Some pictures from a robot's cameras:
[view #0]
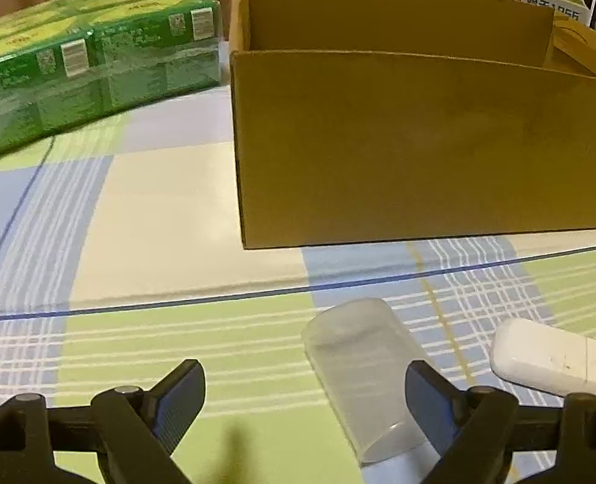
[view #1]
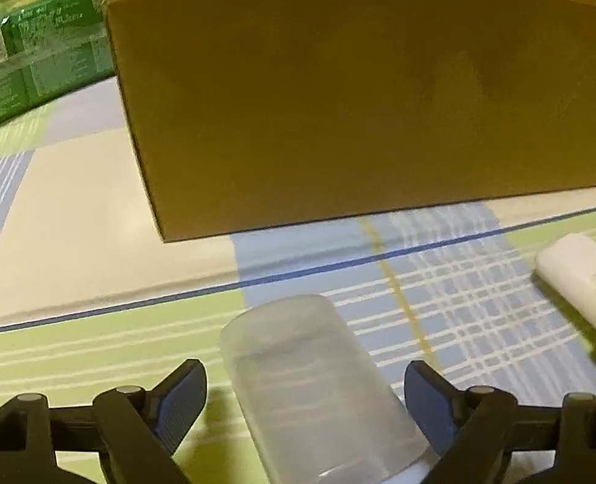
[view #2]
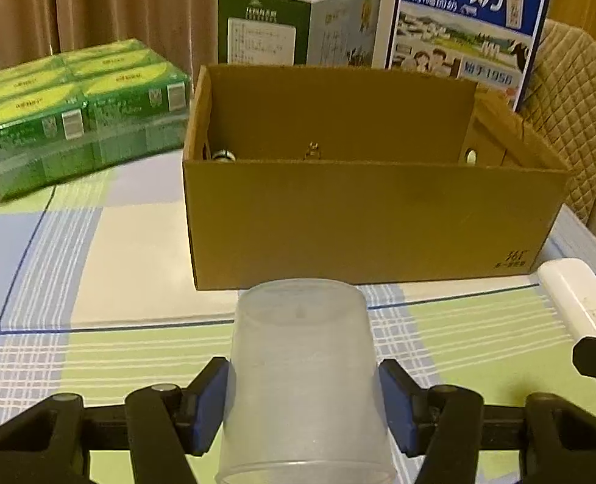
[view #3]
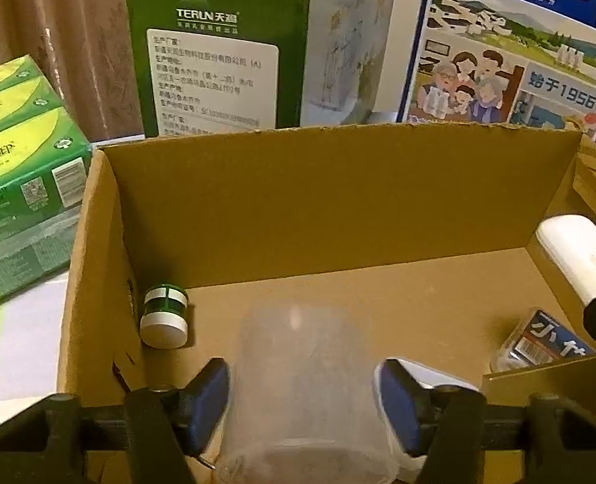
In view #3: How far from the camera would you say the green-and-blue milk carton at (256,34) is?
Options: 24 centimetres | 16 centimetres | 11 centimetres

24 centimetres

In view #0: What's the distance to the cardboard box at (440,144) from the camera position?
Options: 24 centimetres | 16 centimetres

24 centimetres

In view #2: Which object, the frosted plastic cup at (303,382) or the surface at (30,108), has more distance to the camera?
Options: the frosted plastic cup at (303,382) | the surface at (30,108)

the surface at (30,108)

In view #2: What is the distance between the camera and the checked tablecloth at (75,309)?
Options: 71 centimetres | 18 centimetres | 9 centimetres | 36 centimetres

36 centimetres

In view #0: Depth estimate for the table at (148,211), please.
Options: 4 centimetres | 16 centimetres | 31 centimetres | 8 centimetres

31 centimetres

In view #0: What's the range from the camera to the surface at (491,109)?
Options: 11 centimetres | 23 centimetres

23 centimetres

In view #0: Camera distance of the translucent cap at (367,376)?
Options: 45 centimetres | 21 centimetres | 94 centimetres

21 centimetres

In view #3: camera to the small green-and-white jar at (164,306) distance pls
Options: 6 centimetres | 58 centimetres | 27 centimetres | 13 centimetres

27 centimetres

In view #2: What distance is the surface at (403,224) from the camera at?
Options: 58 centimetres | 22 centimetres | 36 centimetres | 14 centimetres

36 centimetres

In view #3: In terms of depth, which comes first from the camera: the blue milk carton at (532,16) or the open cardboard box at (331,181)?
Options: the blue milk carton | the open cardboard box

the open cardboard box

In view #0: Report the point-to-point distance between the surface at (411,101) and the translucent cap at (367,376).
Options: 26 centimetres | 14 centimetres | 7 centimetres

14 centimetres

